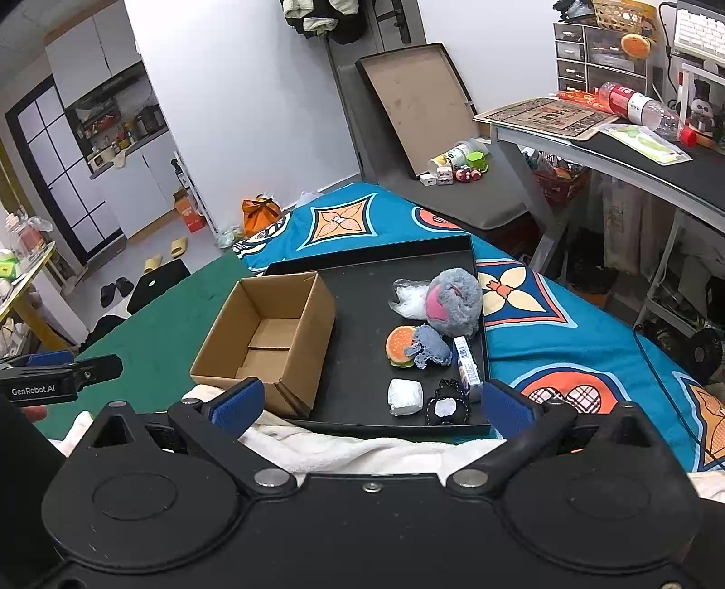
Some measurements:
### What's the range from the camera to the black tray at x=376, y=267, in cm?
About 65.2 centimeters.

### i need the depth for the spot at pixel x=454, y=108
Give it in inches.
Around 39.9 inches.

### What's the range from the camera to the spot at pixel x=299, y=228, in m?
I'd say 0.852 meters.

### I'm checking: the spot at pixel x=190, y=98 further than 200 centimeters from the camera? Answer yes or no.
No.

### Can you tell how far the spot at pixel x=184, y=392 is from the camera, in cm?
Around 54.9 centimeters.

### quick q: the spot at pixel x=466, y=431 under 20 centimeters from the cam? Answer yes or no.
No.

